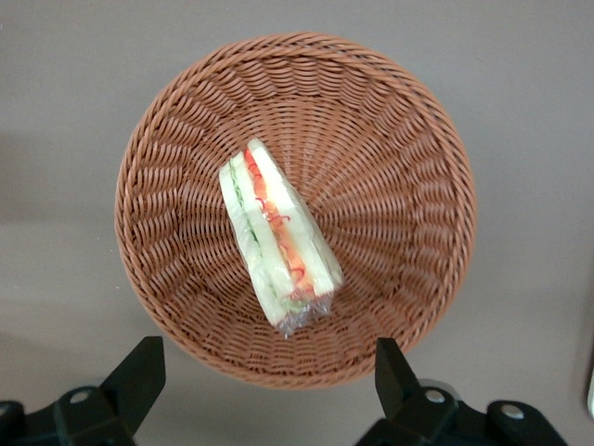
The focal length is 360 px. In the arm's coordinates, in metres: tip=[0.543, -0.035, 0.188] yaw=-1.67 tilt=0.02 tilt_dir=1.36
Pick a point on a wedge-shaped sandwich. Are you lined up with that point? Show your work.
Wedge-shaped sandwich: pixel (277, 238)
Going straight down, the gripper lands at: (281, 294)
Error right in the picture ≈ -0.004 m
Error up in the picture ≈ 0.031 m
Picture right, in the arm's axes = (cos(yaw), sin(yaw)) = (cos(-1.67), sin(-1.67)) = (-0.099, -0.995)
Picture up, in the arm's axes = (-sin(yaw), cos(yaw)) = (0.995, -0.099)
Move = error right × picture right + error up × picture up = -0.004 × (-0.099, -0.995) + 0.031 × (0.995, -0.099) = (0.031, 0.001) m
Goal = tip + move = (0.543, -0.035) + (0.031, 0.001) = (0.574, -0.034) m
Distance to move = √(0.031² + 0.001²) = 0.031 m
Lined up (within 0.02 m)? 0.031 ≥ 0.02, so no
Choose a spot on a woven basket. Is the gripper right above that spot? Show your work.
Woven basket: pixel (409, 167)
Going straight down, the gripper lands at: (281, 294)
Error right in the picture ≈ 0.108 m
Error up in the picture ≈ 0.077 m
Picture right, in the arm's axes = (cos(yaw), sin(yaw)) = (cos(-1.67), sin(-1.67)) = (-0.099, -0.995)
Picture up, in the arm's axes = (-sin(yaw), cos(yaw)) = (0.995, -0.099)
Move = error right × picture right + error up × picture up = 0.108 × (-0.099, -0.995) + 0.077 × (0.995, -0.099) = (0.066, -0.115) m
Goal = tip + move = (0.543, -0.035) + (0.066, -0.115) = (0.609, -0.150) m
Distance to move = √(0.066² + (-0.115)²) = 0.133 m
Lined up (within 0.02 m)? 0.133 ≥ 0.02, so no
